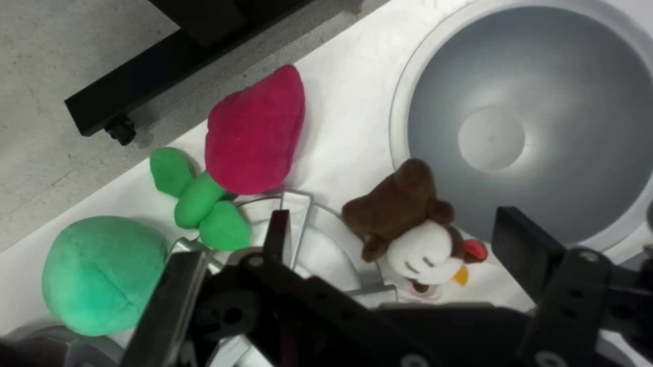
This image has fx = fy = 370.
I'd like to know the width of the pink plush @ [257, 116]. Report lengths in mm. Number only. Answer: 53
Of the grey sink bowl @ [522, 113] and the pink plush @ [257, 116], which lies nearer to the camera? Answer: pink plush
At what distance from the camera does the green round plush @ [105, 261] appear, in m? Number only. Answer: 0.195
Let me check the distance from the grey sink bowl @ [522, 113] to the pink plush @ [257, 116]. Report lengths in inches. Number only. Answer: 6.6
